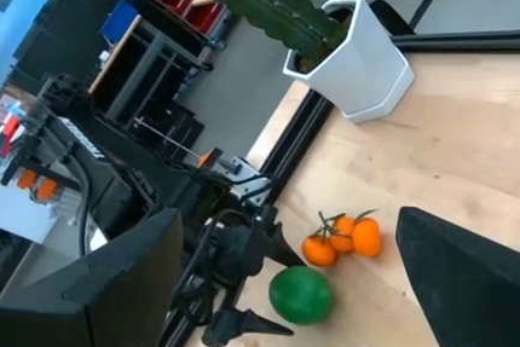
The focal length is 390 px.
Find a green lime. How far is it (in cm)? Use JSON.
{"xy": [301, 294], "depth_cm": 45.1}
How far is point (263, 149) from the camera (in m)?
0.79
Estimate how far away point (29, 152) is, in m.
2.37
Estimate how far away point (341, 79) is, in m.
0.52
